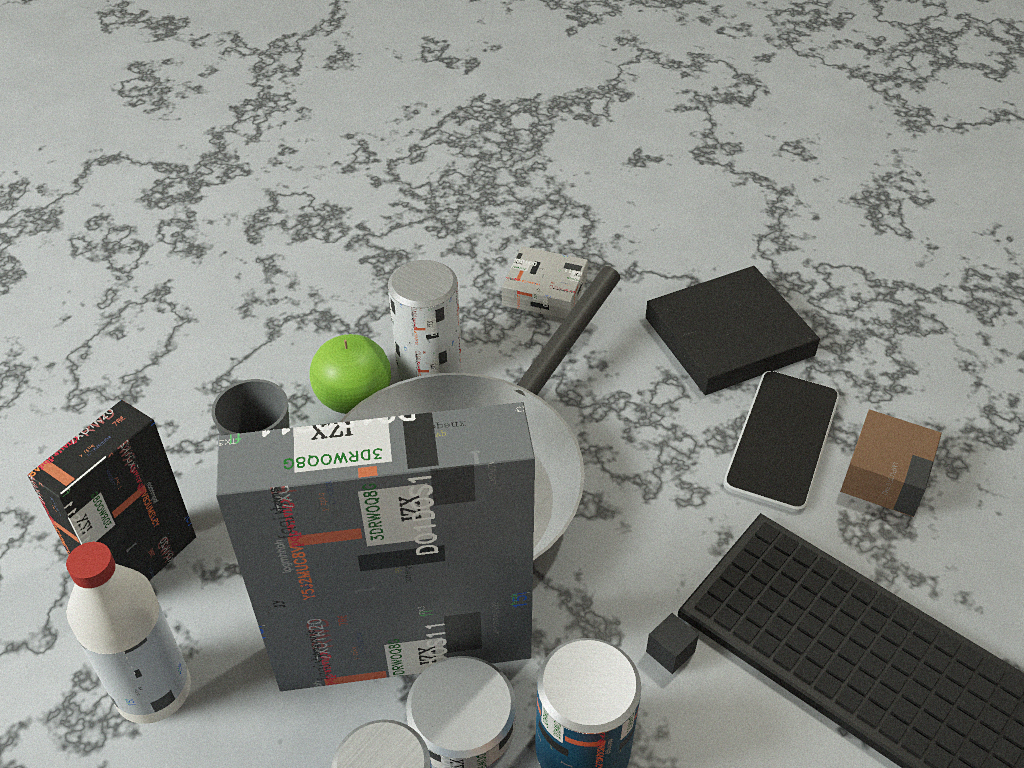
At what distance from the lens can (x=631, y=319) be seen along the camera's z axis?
121.2 cm

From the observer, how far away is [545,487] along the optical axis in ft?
3.469

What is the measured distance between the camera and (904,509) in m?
1.036

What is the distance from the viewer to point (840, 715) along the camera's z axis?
89.5cm

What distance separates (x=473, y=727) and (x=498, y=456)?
245 mm

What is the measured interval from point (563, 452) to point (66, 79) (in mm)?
923

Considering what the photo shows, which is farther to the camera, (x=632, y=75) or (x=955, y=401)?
(x=632, y=75)

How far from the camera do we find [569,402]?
113.3 cm

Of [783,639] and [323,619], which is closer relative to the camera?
[323,619]

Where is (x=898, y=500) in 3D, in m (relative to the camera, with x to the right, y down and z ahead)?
(0.349, 0.105, 1.031)

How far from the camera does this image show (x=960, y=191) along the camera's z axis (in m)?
1.355

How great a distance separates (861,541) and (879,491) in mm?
50

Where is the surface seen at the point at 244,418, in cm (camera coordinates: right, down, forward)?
(-24.6, 3.2, 104.7)

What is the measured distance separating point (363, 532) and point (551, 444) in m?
0.322

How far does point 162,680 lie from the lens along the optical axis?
87.6 cm

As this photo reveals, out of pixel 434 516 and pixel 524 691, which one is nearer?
pixel 434 516

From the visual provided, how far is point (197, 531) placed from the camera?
1.030m
